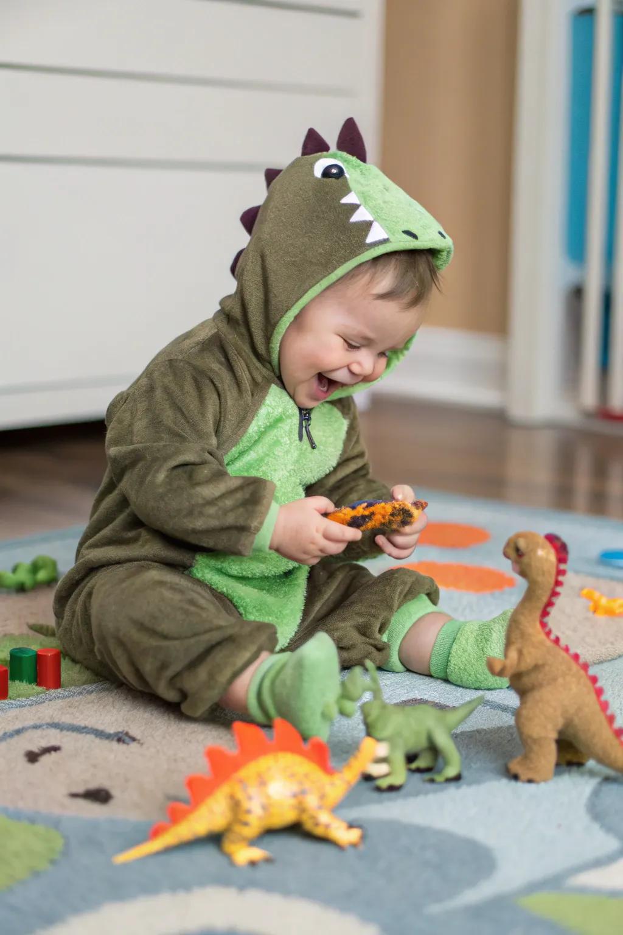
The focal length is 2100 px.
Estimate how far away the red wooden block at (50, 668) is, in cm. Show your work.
Edge pixels: (48, 648), (48, 689)
Real span ~ 4.0 cm
Apparent span = 689 - 648 = 41 px
Distance = focal length * real span / apparent span = 2100 * 4.0 / 41 = 204.9 cm
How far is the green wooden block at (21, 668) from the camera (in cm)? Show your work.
Edge pixels: (22, 647), (22, 683)
Real span ~ 3.5 cm
Apparent span = 683 - 647 = 36 px
Distance = focal length * real span / apparent span = 2100 * 3.5 / 36 = 204.2 cm
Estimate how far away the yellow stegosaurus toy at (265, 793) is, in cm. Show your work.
Edge pixels: (113, 860), (385, 746)
Real span ~ 23.6 cm
Apparent span = sqrt((385 - 113)**2 + (860 - 746)**2) = 295 px
Distance = focal length * real span / apparent span = 2100 * 23.6 / 295 = 168.0 cm
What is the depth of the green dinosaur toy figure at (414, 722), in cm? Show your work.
Edge pixels: (376, 671), (376, 787)
Real span ~ 9.9 cm
Apparent span = 787 - 671 = 116 px
Distance = focal length * real span / apparent span = 2100 * 9.9 / 116 = 179.2 cm
